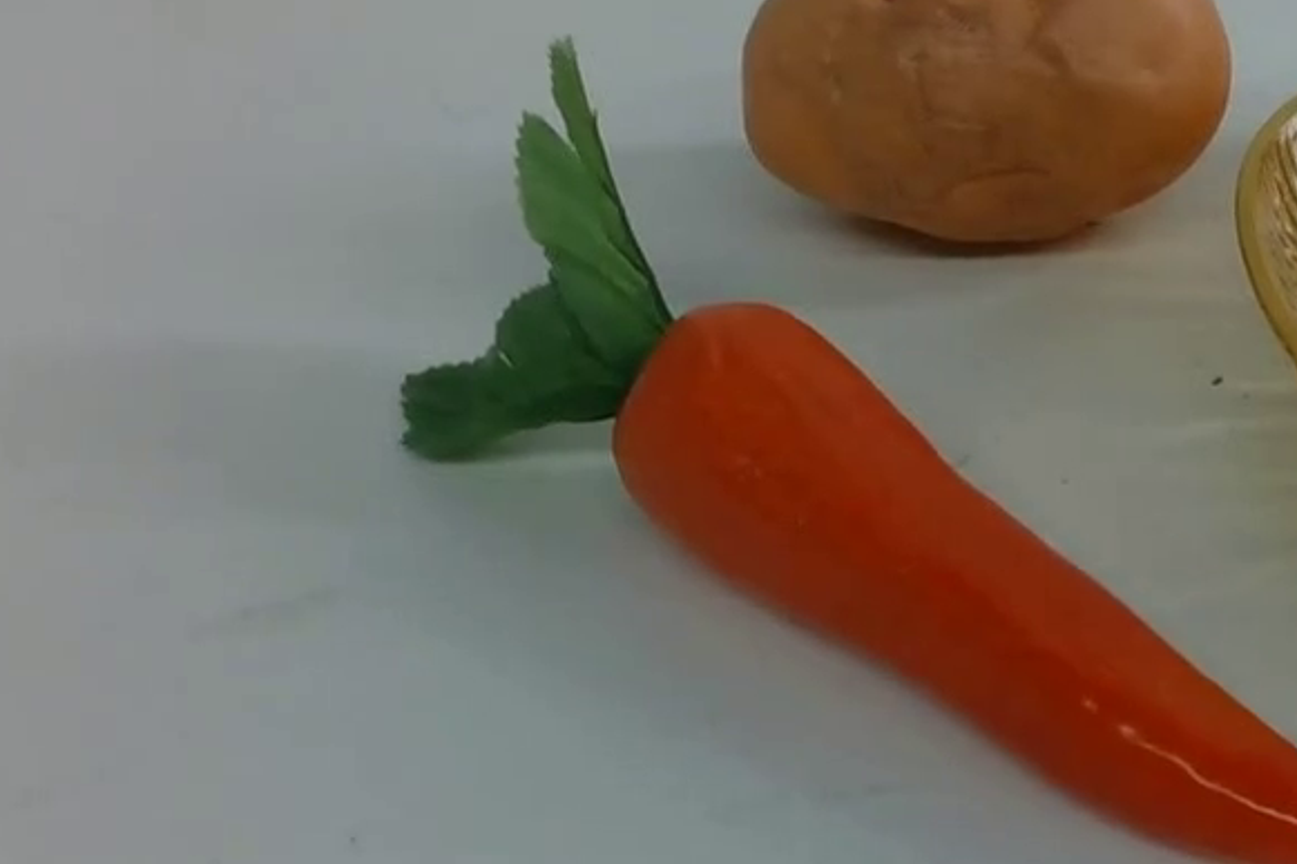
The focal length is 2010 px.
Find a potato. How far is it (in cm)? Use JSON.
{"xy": [983, 56], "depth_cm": 36.3}
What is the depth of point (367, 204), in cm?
41.8
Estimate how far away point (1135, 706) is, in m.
0.276
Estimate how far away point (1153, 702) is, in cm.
27.7
